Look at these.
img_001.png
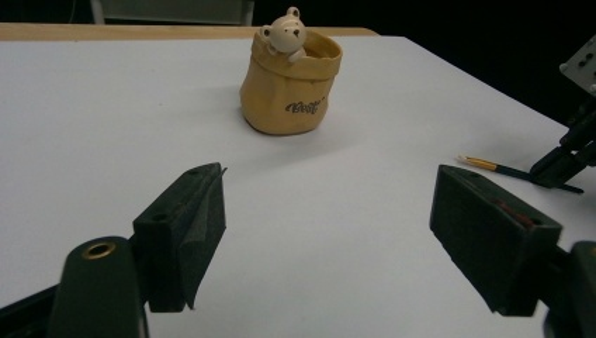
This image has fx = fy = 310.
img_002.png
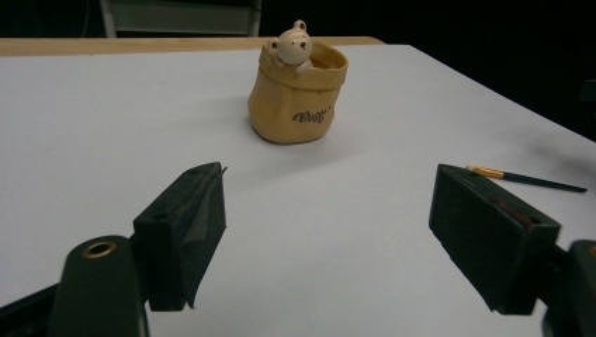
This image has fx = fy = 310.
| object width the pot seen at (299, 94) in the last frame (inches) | 2.9 |
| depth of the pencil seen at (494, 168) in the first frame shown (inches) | 12.9 |
